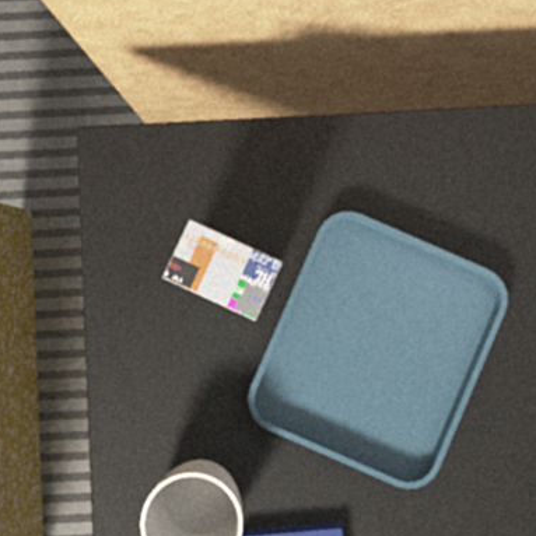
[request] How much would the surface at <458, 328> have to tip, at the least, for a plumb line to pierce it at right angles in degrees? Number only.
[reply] 0
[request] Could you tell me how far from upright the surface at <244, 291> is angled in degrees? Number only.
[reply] 90
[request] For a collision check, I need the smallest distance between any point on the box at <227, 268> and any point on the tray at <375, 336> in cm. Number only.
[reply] 2
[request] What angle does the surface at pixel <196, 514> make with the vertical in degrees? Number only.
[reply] 90
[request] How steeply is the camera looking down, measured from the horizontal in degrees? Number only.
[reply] 90
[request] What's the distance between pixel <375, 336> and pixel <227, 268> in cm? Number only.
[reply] 18
